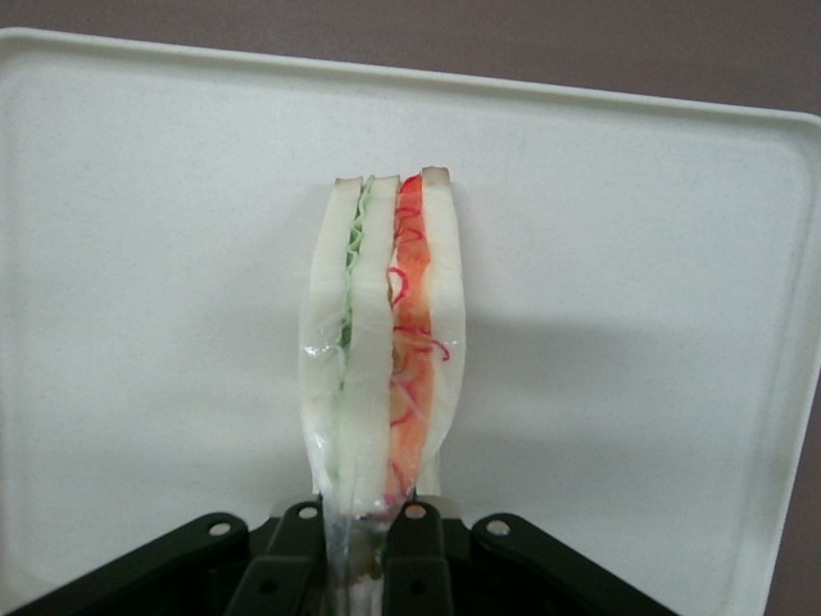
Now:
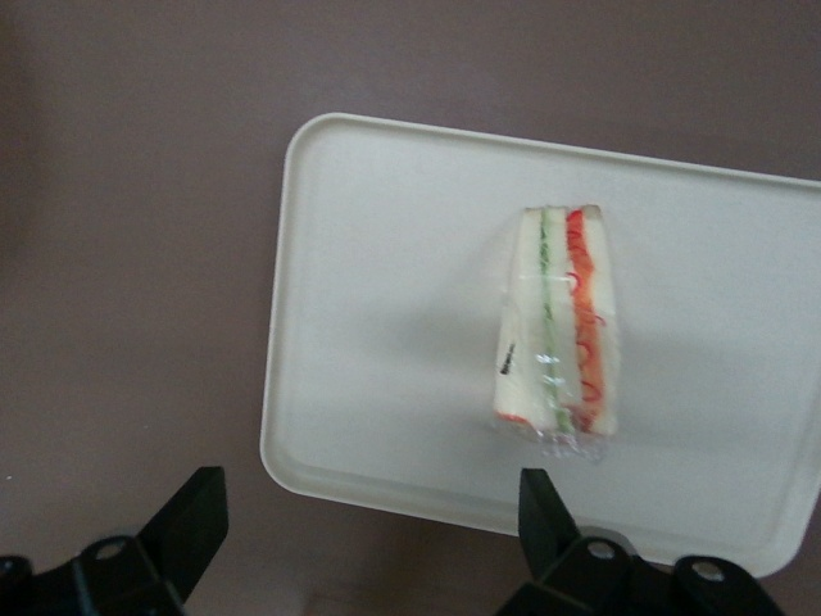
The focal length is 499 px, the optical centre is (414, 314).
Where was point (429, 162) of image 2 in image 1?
[188, 107]
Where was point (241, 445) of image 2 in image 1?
out of view
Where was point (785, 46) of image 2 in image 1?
out of view
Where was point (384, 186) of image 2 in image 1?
[123, 149]
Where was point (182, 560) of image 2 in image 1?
on the gripper
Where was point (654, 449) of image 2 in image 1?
[565, 501]
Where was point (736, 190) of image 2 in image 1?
[636, 126]
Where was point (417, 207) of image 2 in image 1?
[179, 177]
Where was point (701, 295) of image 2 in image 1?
[604, 279]
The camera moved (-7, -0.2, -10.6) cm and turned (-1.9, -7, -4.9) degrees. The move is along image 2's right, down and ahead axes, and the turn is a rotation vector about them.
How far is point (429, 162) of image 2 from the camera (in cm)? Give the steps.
In image 1: (188, 107)
Lens distortion: small
Corrected for the turn = (188, 107) rotated by (1.9, 7, 4.9) degrees = (273, 81)
Disparity in x = 273 - 429 = -156 px
Pixels from centre = 273 - 414 = -141 px
Depth = (focal length * move right - pixels from centre * move ahead) / disparity = (499 * (-7) - (-141) * (-10.6)) / (-156) = (-3493 - 1494.6) / (-156) = -4987.6 / (-156) = 32.0 cm
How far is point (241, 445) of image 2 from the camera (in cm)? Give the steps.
In image 1: out of view, so can't triangulate
Depth by eye ~ 37.7 cm
